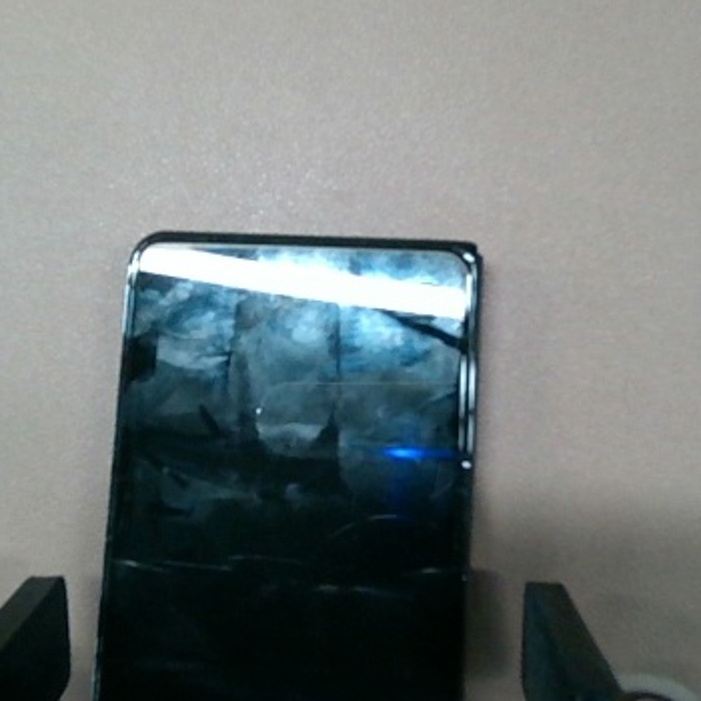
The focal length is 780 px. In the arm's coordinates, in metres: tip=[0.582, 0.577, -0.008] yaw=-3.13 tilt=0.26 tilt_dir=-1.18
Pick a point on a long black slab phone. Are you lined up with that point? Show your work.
Long black slab phone: at (289, 497)
Where the gripper would land: (302, 601)
Gap right in the image ≈ -0.001 m
Gap up in the image ≈ 0.023 m
Image right, in the arm's axes = (cos(yaw), sin(yaw)) = (cos(-3.13), sin(-3.13)) = (-1.000, -0.012)
Image up, in the arm's axes = (-sin(yaw), cos(yaw)) = (0.012, -1.000)
Move = gap right · image right + gap up · image up = -0.001 · (-1.000, -0.012) + 0.023 · (0.012, -1.000) = (0.001, -0.023) m
Goal = tip + move = (0.582, 0.577) + (0.001, -0.023) = (0.583, 0.554) m
Distance to move = √(0.001² + (-0.023)²) = 0.023 m
Lined up (within 0.02 m)? 0.023 ≥ 0.02, so no
